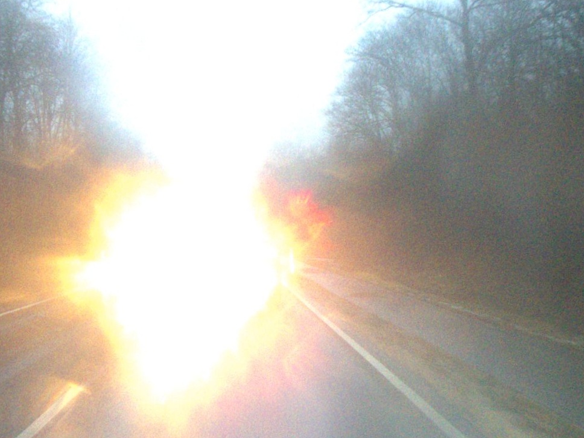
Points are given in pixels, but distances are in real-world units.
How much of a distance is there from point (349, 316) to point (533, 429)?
39.0 ft

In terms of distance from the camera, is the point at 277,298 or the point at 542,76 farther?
the point at 542,76

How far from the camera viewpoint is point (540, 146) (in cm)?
3006

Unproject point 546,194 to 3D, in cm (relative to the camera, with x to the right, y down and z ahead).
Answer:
(734, -67, 2831)

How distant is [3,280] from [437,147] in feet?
85.6

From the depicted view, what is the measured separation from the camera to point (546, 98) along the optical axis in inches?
1154

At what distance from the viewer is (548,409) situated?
950 cm

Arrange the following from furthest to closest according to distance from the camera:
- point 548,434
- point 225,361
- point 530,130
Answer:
1. point 530,130
2. point 225,361
3. point 548,434

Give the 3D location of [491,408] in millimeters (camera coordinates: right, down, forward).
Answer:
(1891, 1706, 9266)

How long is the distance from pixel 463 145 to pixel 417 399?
39.1 metres

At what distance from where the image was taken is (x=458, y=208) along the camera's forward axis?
44.9 metres

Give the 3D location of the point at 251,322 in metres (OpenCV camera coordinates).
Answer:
(-0.99, 2.43, 23.99)

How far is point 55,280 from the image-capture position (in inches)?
2106

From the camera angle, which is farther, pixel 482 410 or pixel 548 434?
pixel 482 410

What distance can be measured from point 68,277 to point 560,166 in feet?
106

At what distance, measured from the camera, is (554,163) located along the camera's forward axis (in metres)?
29.1

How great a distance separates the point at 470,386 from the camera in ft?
35.5

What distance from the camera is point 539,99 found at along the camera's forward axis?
29.2 meters

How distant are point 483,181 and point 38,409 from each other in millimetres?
40204

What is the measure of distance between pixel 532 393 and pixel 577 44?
18.2 meters

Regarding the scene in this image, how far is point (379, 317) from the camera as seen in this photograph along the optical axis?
2101 centimetres

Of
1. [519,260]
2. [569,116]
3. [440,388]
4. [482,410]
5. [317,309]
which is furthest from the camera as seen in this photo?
[519,260]
